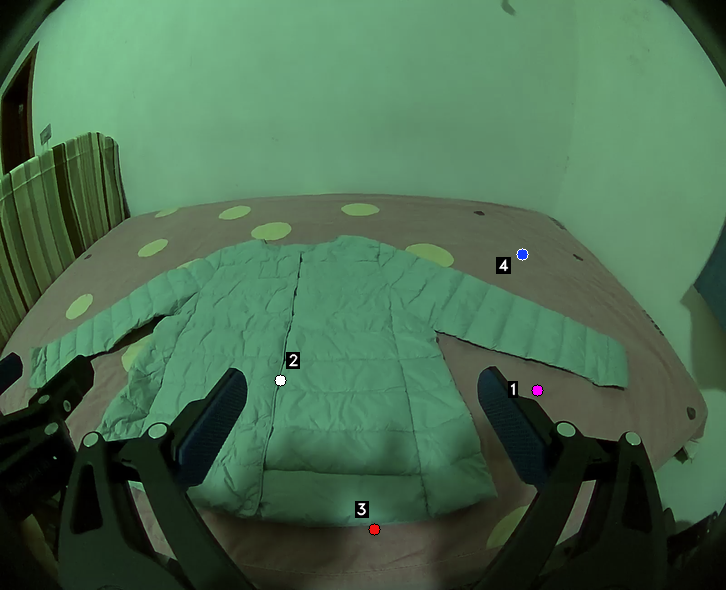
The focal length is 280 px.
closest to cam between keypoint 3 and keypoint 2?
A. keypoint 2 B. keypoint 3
B
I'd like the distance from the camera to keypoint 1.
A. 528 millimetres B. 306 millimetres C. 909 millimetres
B
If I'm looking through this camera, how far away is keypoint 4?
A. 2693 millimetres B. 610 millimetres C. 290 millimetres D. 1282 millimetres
B
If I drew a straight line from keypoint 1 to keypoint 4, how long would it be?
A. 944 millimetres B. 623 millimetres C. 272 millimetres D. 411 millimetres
D
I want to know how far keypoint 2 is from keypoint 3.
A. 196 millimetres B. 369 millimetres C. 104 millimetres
A
